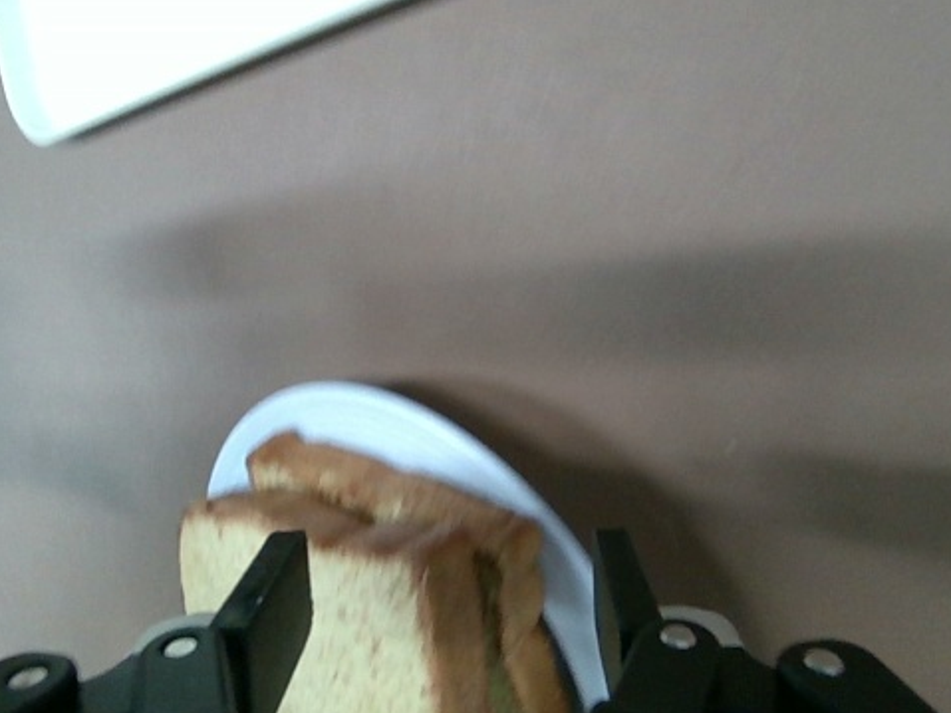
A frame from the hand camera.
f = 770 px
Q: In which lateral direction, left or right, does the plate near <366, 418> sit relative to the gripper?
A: left
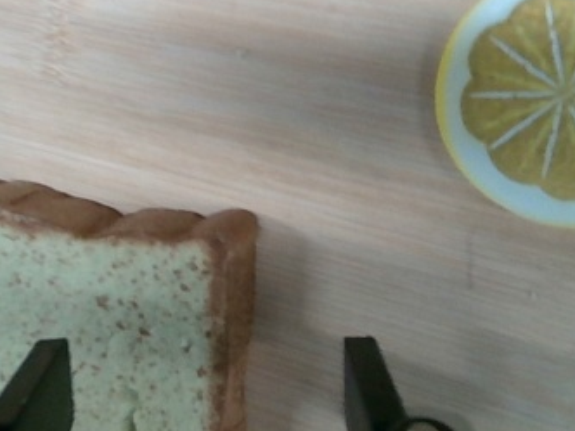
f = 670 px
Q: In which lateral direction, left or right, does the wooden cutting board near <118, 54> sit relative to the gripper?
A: left
